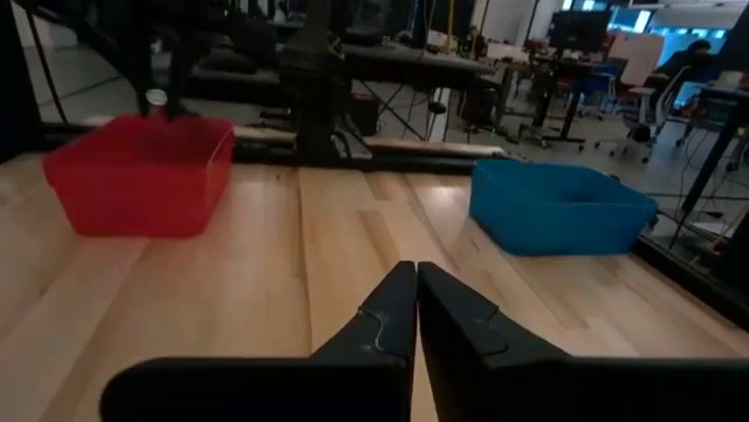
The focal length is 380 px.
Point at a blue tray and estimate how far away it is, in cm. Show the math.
Pixel: (550, 209)
Endpoints: (470, 203), (649, 221)
Size in pixels = √((649 - 470)² + (221 - 203)²) = 180 px
Real size ≈ 19.9 cm
Distance from the camera = focal length × real size / size in pixels = 380 × 19.9 / 180 = 42.0 cm
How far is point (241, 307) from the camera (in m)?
0.283
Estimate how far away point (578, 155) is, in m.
3.929
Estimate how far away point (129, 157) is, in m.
0.448
